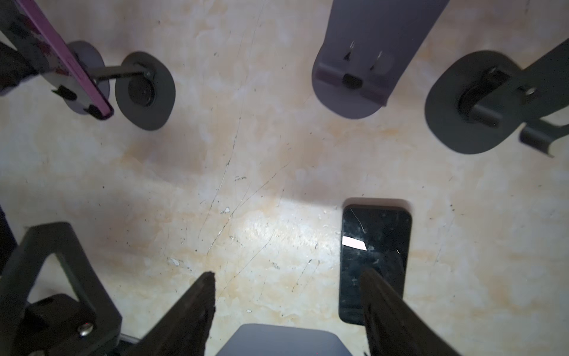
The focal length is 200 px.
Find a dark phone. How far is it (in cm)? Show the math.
Location: (378, 225)
Endpoints: (341, 264), (405, 267)
Size in pixels = √((405 - 341)² + (267 - 264)²) = 64 px
True size ≈ 7.0 cm
Depth = focal length · true size / size in pixels = 200 · 7.0 / 64 = 21.9 cm
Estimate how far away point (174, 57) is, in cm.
23.3
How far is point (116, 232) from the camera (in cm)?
30.1
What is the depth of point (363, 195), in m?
0.22
